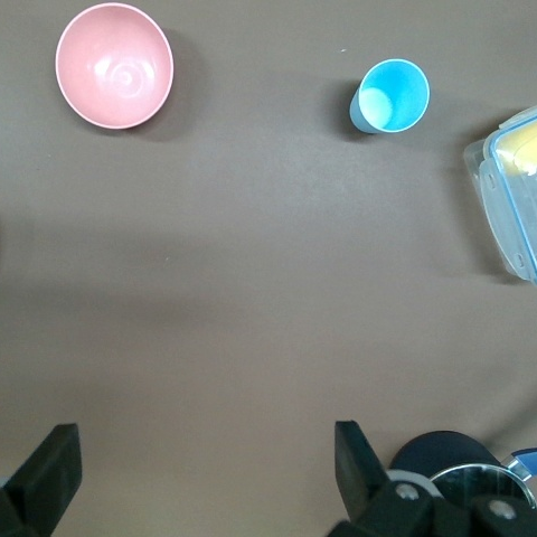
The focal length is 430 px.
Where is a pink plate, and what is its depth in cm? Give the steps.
Pixel: (114, 56)
Opposite edges: (56, 66), (172, 66)
Apparent size = 172 - 56 = 116 px
Real size ≈ 13.1 cm
Depth = focal length * real size / apparent size = 430 * 13.1 / 116 = 48.6 cm
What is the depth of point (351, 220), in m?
0.57
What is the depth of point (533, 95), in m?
0.54
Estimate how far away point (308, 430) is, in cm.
61.7
